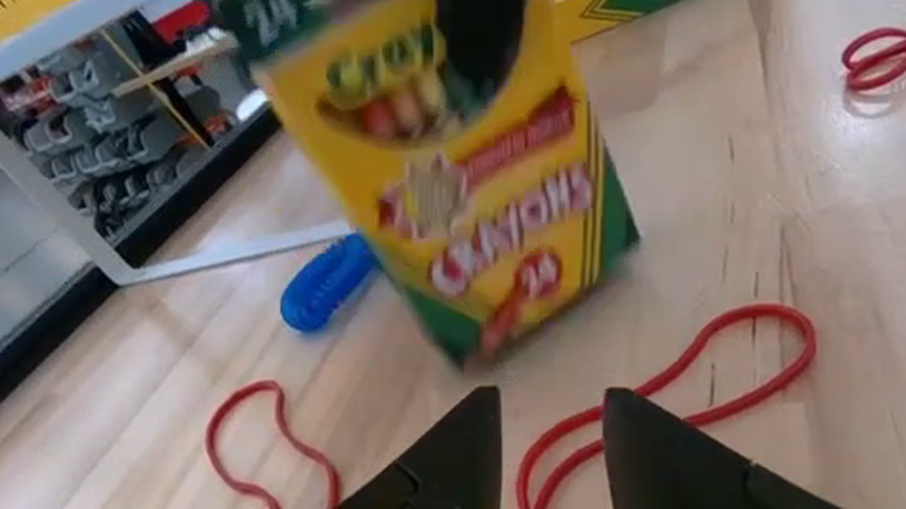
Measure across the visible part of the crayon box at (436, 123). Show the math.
Real size ≈ 7.2 cm
Endpoints: (334, 192), (562, 40)
Size in pixels = sqrt((562 - 334)^2 + (192 - 40)^2) = 274 px
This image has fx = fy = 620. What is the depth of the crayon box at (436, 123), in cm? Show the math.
Distance from the camera = focal length * real size / size in pixels = 620 * 7.2 / 274 = 16.3 cm
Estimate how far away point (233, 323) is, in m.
0.289
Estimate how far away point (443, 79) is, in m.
0.153
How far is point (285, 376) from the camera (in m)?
0.237
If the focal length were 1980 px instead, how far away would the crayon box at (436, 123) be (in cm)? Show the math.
Distance from the camera = focal length * real size / size in pixels = 1980 * 7.2 / 274 = 52.0 cm
